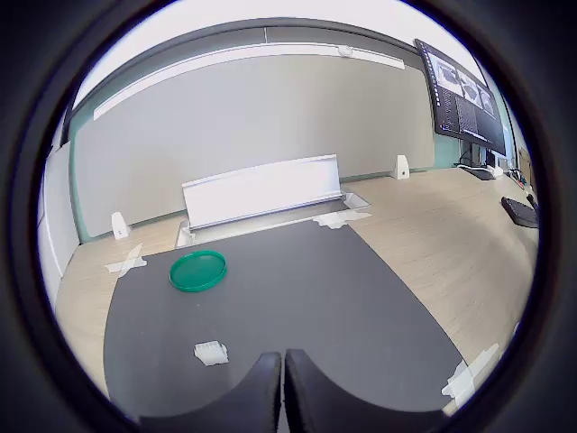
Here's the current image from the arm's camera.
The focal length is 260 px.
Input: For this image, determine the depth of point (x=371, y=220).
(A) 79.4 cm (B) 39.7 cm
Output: (B) 39.7 cm
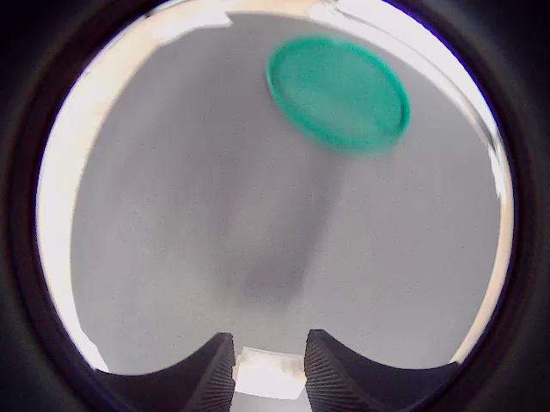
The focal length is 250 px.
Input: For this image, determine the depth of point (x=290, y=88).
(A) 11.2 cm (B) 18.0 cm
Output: (A) 11.2 cm
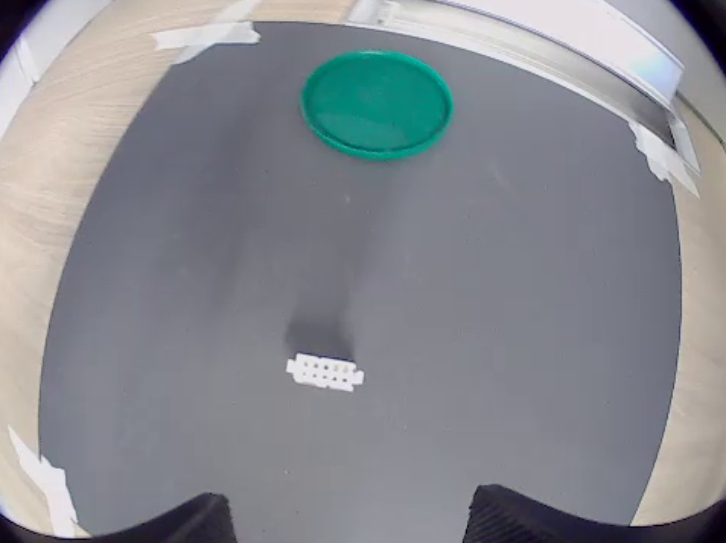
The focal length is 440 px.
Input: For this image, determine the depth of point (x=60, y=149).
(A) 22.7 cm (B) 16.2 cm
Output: (A) 22.7 cm
